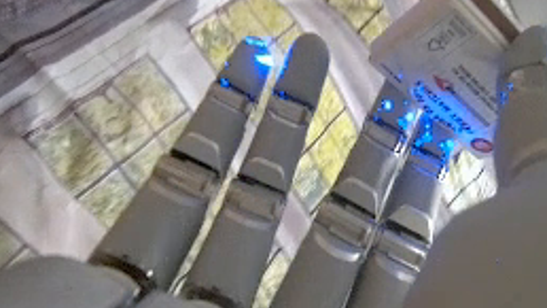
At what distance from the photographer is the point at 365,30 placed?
2.660 ft

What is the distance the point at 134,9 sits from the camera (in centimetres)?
58.8

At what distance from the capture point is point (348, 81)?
75.4 cm

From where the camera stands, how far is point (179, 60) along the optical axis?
59.8 cm

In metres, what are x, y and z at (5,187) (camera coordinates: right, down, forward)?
(-0.245, 0.032, 0.468)

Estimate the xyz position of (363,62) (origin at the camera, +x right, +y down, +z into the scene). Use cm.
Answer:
(15.2, -13.5, 77.8)

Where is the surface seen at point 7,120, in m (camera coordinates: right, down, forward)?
(-0.251, -0.026, 0.491)

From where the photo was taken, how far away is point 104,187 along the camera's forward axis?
1.693ft

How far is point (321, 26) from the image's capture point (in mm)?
746

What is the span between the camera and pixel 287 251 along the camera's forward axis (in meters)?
0.641

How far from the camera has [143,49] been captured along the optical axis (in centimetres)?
57.7

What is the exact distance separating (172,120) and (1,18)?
182 millimetres

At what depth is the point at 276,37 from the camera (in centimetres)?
69.2

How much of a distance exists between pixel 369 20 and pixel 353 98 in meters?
0.155
